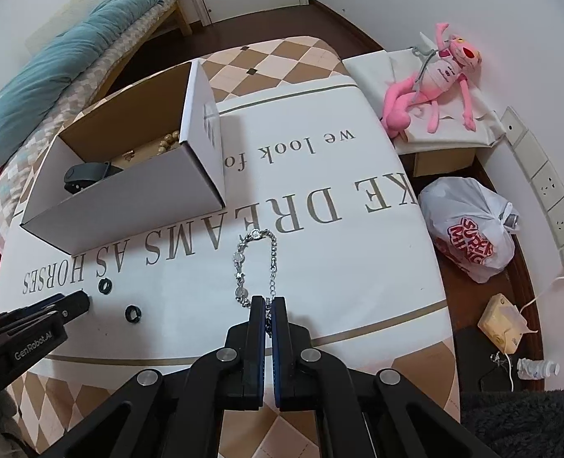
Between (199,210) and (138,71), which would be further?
(138,71)

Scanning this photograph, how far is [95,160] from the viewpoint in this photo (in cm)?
23.6

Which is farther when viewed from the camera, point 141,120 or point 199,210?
point 141,120

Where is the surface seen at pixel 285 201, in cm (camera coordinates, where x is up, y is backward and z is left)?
(2.0, -18.5, -0.2)

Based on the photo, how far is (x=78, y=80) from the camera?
1.551ft

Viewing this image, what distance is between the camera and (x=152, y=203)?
0.16 meters

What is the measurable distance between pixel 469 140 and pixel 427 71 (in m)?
0.22

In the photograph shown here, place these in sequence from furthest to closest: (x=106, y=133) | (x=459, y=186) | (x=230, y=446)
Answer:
(x=459, y=186) > (x=106, y=133) > (x=230, y=446)

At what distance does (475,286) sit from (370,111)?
587 mm

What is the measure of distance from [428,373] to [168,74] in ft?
1.01

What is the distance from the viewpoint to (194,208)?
17.9cm

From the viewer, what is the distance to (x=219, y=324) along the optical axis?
152 mm

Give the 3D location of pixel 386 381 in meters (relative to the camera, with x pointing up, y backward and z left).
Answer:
(-0.045, -0.062, -0.032)

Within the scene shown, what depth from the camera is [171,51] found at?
4.736 ft

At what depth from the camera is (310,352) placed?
0.259 feet

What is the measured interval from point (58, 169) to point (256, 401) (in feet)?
0.94

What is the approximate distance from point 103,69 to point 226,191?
0.80 meters

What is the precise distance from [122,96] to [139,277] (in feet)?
0.57

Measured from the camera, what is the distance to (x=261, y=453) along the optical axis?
0.11 meters

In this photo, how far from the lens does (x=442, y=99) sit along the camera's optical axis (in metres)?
0.56

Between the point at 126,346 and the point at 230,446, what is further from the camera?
the point at 126,346

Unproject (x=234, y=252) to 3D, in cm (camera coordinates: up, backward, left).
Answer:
(-1.6, -17.2, 3.2)

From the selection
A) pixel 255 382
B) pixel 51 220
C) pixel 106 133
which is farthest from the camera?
pixel 106 133
